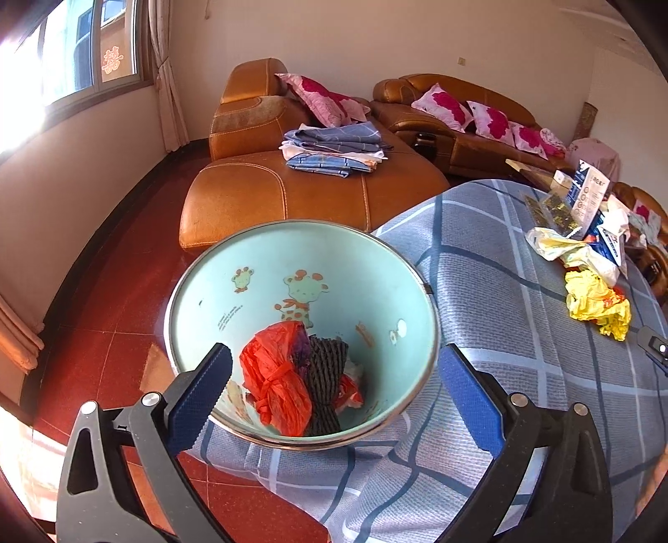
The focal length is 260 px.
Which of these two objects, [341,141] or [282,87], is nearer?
[341,141]

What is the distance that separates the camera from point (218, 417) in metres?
0.13

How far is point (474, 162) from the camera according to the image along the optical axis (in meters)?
1.65

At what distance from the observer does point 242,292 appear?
28.6cm

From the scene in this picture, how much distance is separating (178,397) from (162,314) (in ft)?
3.32

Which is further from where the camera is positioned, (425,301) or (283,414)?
(283,414)

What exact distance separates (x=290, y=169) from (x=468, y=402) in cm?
88.1

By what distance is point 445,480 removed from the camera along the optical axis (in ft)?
0.44

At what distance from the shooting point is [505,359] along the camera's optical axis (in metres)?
0.15

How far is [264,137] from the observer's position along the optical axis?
3.134 ft

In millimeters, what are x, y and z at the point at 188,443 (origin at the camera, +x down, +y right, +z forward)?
(55, -48, 61)

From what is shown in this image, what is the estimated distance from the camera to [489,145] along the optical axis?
5.188 ft

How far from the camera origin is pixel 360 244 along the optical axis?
265mm

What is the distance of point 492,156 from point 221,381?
2.19 meters

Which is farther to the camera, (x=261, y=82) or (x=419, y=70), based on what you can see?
(x=419, y=70)

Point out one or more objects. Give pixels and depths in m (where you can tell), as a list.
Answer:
- dark foam net (328,376)
- orange plastic bag (276,376): 0.265 m
- pale green trash bin (259,267): 0.286 m

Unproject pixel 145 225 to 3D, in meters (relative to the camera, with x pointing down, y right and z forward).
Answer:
(-0.306, -1.182, 1.280)

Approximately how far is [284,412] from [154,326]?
86.1 centimetres
